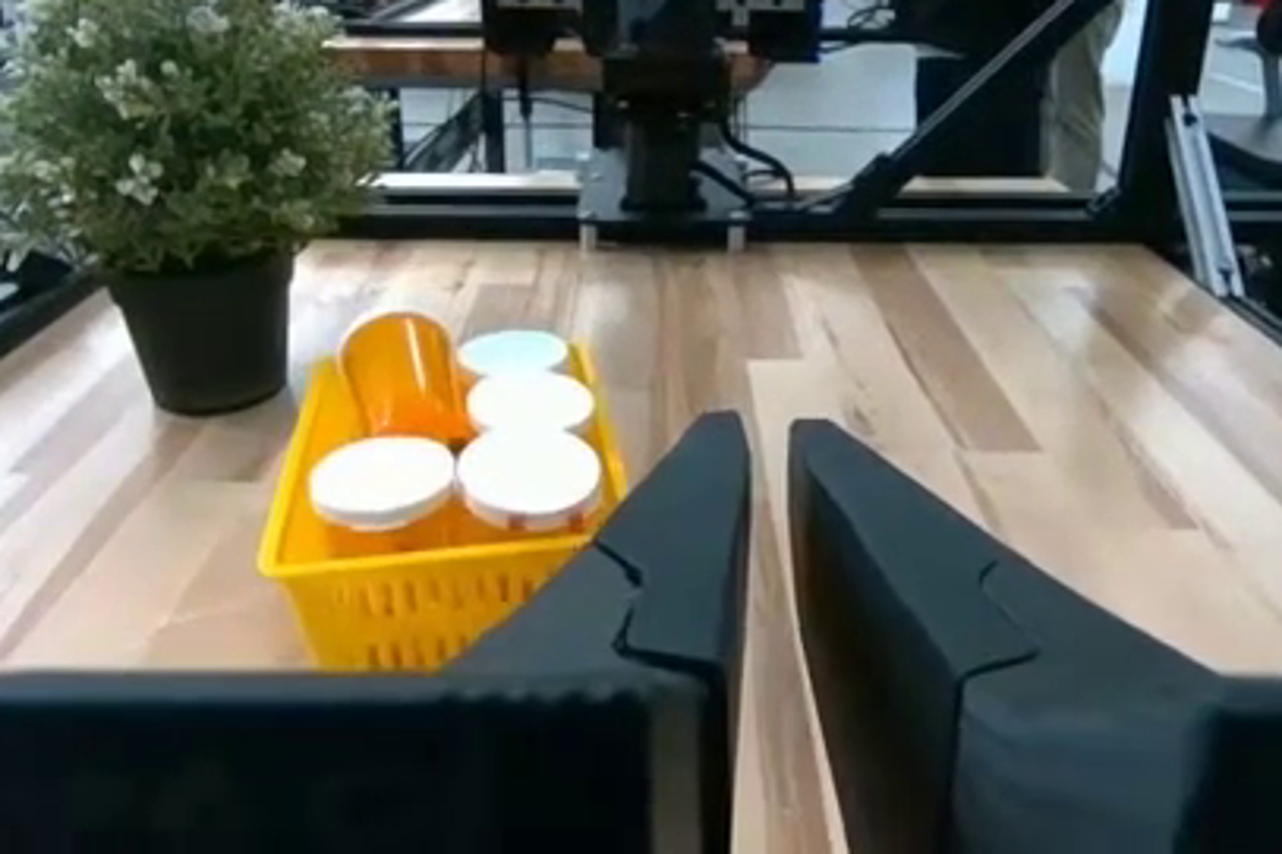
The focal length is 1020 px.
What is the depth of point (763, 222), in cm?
75.1
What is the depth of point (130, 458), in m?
0.460
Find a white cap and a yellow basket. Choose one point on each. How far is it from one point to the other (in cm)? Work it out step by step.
White cap: pixel (379, 486), depth ≈ 31.6 cm
Yellow basket: pixel (395, 612), depth ≈ 31.0 cm
Difference in the image plane ≈ 3.8 cm
Depth difference = 31.6 − 31.0 = 0.6 cm
Straight-line distance = √(difference in the image plane² + depth difference²) = √(3.8² + 0.6²) = 3.8 cm
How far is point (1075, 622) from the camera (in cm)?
6.4
